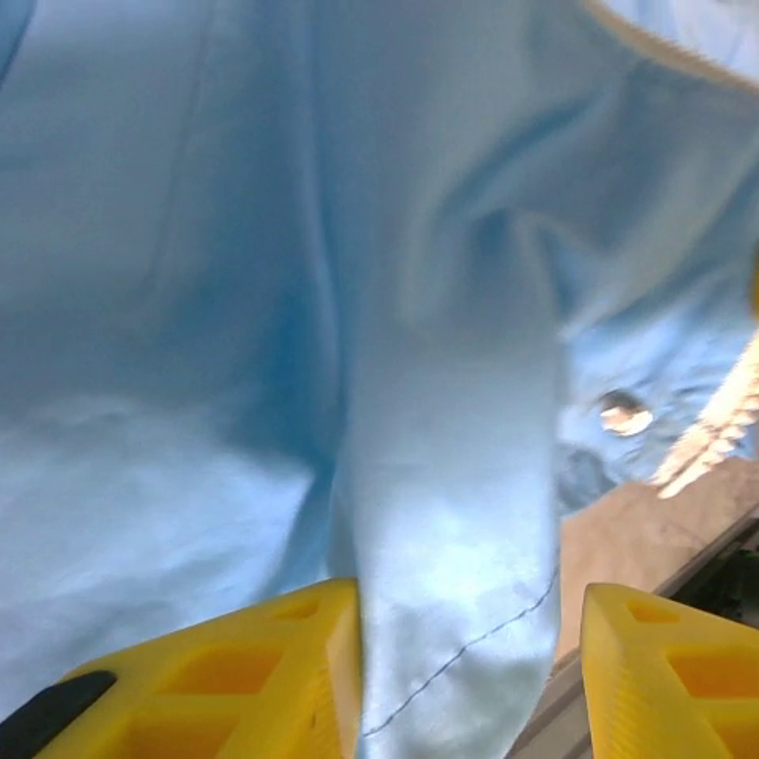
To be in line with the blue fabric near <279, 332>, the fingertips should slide 2.0 in to the left.
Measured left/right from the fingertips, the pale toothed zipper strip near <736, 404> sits 2.0 in to the right.
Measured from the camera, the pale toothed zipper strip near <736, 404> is 4.7 in away.
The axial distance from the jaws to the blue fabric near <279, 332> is 3.2 in.
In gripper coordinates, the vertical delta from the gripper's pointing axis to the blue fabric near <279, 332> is 0.5 in up.
